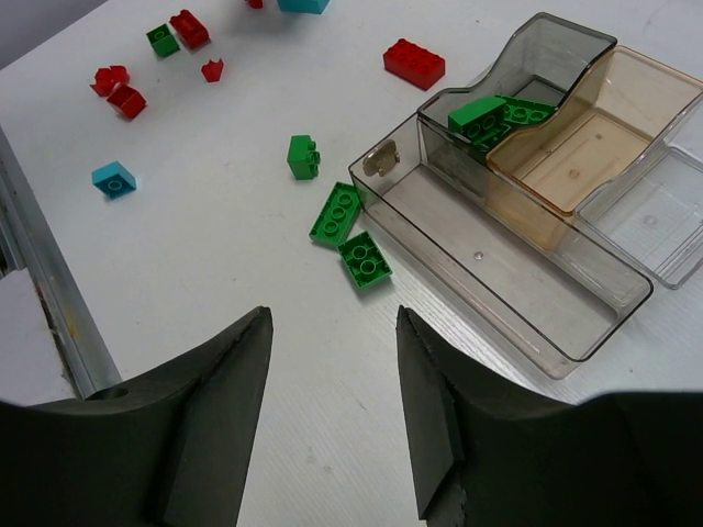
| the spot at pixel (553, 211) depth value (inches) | 12.2 |
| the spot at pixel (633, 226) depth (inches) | 14.0 |
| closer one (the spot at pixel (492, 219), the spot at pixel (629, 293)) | spot at pixel (629, 293) |
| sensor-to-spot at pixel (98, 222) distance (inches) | 18.9 |
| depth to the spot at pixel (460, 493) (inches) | 2.7 |
